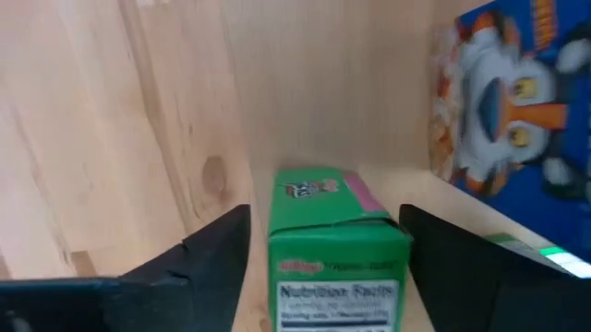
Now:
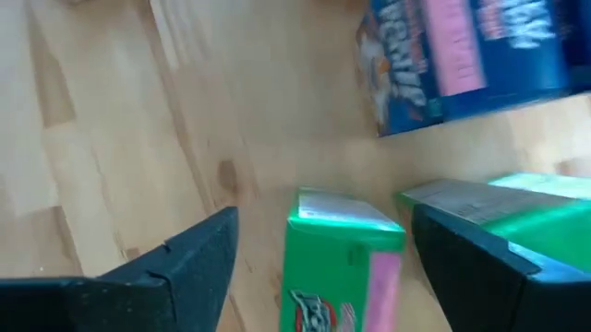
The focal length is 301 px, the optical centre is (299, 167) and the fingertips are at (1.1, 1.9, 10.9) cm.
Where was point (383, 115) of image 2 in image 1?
[487, 176]
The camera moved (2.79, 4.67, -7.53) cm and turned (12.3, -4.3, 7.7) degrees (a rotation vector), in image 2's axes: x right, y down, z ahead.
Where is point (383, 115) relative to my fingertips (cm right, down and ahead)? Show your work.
Same point in image 1: (487, 176)
Lens distortion: small
Without the rotation = (487, 176) rotated by (-12.3, 4.3, -7.7) degrees = (529, 215)
Parallax in x = 529 − 383 = 146 px
Pixels from centre = 529 − 299 = 230 px
Depth = (focal length × move right − pixels from centre × move ahead) ÷ parallax = (301 × 2.79 − 230 × (-7.53)) ÷ 146 = (839.79 − (-1731.9)) ÷ 146 = 2571.69 ÷ 146 = 17.6 cm
Right of the camera = (x − centre x) × depth ÷ focal length = (383 − 299) × 17.6 ÷ 301 = 4.9 cm
Down from the camera = (y − centre y) × depth ÷ focal length = (115 − 167) × 17.6 ÷ 301 = -3.0 cm
Offset = (right, down, depth) − fingertips = (4.9, -3.0, 17.6) − (1.1, 1.9, 10.9) = (3.8, -4.9, 6.7) cm
Would the fingertips close on that exact spot? no
